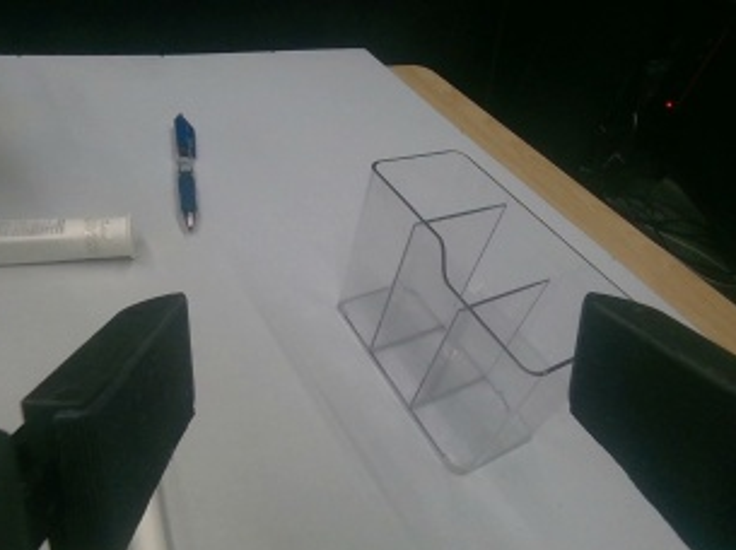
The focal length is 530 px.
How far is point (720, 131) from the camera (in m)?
1.68
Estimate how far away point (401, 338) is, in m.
0.27
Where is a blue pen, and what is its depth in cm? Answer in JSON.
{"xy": [187, 162], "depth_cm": 39.2}
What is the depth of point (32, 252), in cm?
29.9
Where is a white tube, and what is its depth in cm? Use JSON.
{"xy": [49, 240], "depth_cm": 29.7}
